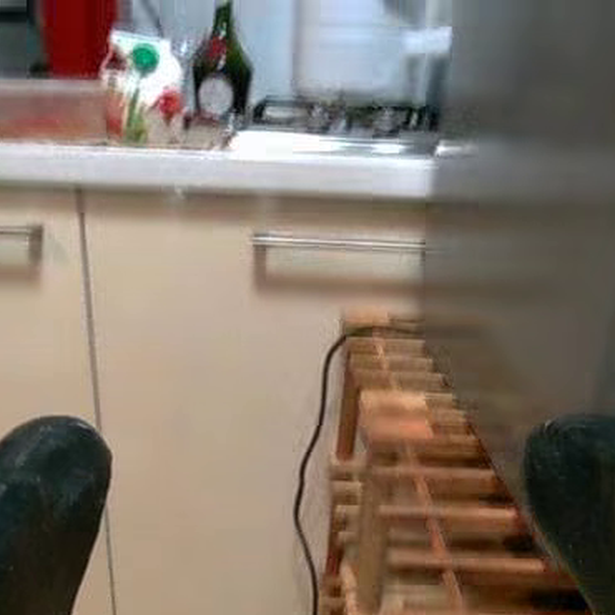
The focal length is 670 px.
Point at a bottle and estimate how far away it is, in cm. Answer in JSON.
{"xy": [223, 65], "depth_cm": 104.9}
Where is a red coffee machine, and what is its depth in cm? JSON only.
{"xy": [75, 24], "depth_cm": 95.5}
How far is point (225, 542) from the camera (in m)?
0.90
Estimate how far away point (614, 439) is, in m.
0.08
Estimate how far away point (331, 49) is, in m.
0.93
